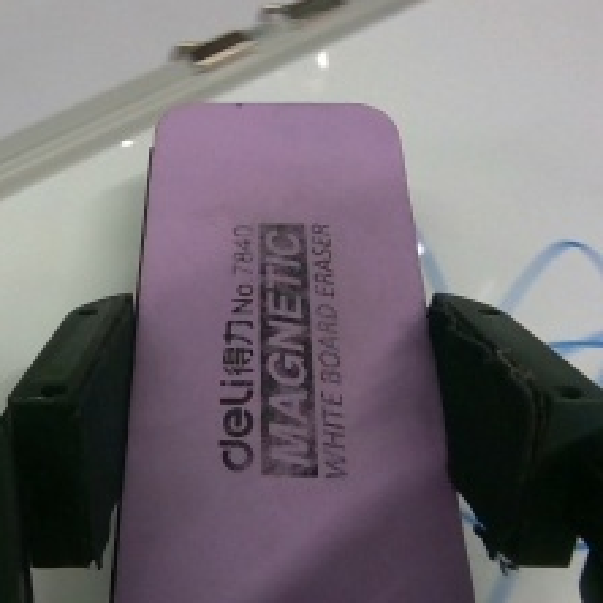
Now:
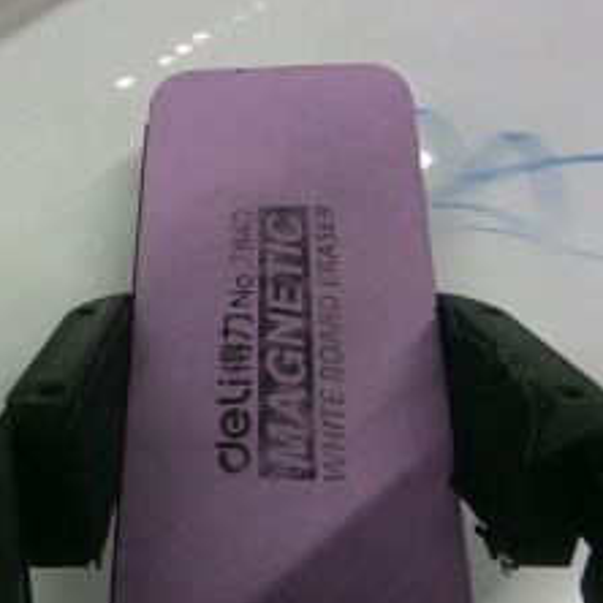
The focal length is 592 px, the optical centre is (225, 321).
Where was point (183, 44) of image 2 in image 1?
hidden
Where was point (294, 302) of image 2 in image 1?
moved
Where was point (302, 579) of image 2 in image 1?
moved
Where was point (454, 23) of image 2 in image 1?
out of view
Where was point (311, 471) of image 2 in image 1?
moved
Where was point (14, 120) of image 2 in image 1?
hidden
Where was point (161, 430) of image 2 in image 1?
moved
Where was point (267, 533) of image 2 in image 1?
moved
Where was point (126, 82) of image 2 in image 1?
hidden
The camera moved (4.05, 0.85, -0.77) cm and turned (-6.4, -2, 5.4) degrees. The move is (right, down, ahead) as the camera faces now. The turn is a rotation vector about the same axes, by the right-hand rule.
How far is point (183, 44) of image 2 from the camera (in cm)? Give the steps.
Same point in image 1: hidden, so can't triangulate
Estimated depth ≈ 15.6 cm
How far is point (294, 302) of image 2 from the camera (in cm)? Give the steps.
Same point in image 1: it moved, so can't triangulate
Estimated depth ≈ 8.9 cm
